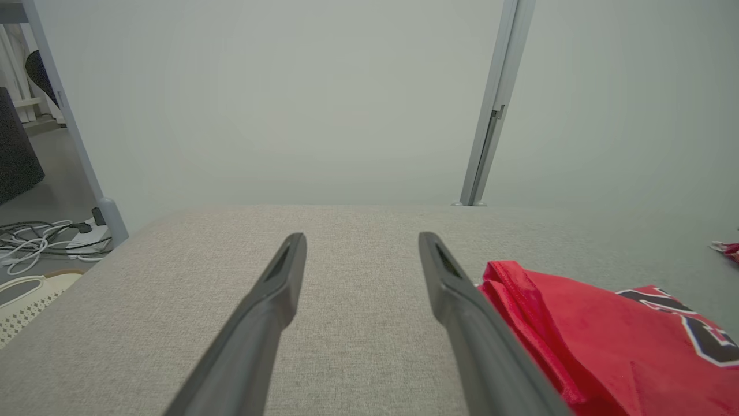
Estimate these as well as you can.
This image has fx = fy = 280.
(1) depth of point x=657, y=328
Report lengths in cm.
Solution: From the viewpoint of this photo, point x=657, y=328 is 19.3 cm away.
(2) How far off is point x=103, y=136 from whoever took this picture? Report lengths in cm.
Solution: Judging by eye, point x=103, y=136 is 65.3 cm from the camera.
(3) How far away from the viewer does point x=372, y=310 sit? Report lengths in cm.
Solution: The distance between the lens and point x=372, y=310 is 26.4 cm.
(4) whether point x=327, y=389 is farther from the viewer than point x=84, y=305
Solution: nope
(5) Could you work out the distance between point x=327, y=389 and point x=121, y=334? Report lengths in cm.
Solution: In the real scene, point x=327, y=389 and point x=121, y=334 are separated by 18.9 cm, point to point.
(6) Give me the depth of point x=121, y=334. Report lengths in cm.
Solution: Point x=121, y=334 lies at roughly 23.4 cm from the camera.
